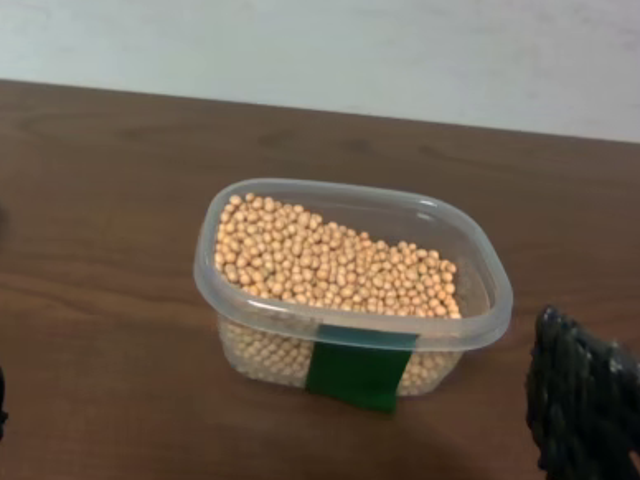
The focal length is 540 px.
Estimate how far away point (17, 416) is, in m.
0.26
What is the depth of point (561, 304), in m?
0.36
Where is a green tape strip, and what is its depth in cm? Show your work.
Pixel: (353, 371)
Opposite edges: (313, 354), (402, 374)
Apparent span = sqrt((402 - 313)^2 + (374 - 354)^2) = 91 px
True span ≈ 4.5 cm
Depth = focal length * true span / apparent span = 540 * 4.5 / 91 = 26.7 cm
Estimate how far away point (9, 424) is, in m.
0.26
